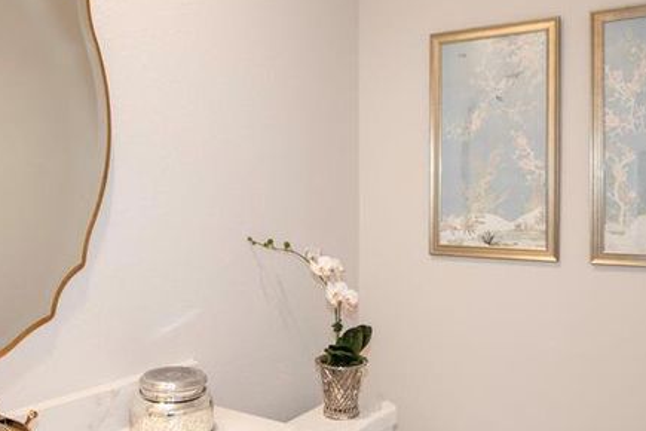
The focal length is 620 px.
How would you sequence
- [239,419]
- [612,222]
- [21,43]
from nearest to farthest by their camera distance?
[21,43], [239,419], [612,222]

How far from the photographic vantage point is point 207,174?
5.43ft

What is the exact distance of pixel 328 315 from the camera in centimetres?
220

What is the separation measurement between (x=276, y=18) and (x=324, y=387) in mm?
1127

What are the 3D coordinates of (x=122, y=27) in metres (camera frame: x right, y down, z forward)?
(-0.46, -0.43, 1.43)

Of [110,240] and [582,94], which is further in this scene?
[582,94]

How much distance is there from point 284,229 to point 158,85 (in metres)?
0.63

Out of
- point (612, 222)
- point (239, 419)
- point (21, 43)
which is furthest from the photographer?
point (612, 222)

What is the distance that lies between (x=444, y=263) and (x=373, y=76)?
0.74 meters

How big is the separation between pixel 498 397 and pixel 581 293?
17.8 inches

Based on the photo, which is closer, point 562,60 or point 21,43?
point 21,43

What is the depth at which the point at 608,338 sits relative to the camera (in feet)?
6.24

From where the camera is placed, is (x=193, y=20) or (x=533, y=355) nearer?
(x=193, y=20)

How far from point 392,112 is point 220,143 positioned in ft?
2.68

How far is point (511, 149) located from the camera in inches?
81.2

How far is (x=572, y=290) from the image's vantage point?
1.96m

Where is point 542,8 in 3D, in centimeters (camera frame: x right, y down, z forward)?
(71, -67, 201)

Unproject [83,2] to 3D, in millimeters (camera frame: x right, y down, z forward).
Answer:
(-504, -450, 1318)

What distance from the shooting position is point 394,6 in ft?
7.48

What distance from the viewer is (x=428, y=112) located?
7.26ft

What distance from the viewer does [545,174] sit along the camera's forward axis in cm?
200

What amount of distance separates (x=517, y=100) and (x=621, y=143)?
1.15 ft

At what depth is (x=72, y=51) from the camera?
131 centimetres
